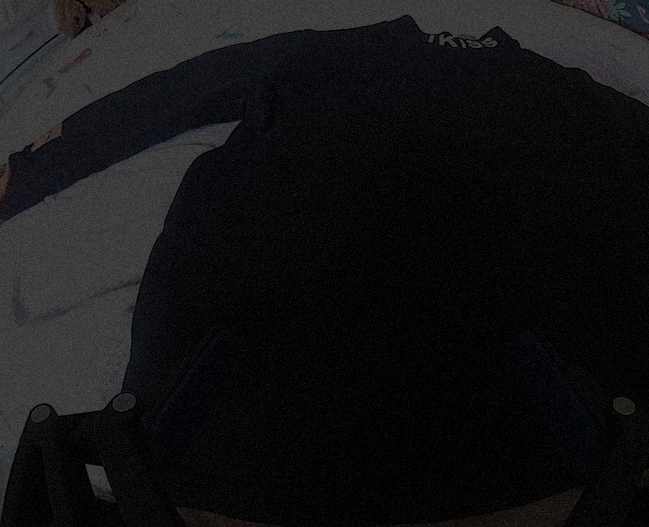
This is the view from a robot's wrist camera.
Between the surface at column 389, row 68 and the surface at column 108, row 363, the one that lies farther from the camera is the surface at column 389, row 68.
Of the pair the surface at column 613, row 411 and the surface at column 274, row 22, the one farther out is the surface at column 274, row 22.
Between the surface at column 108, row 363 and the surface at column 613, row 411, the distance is 20 cm.
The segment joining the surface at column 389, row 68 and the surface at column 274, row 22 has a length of 20 cm.
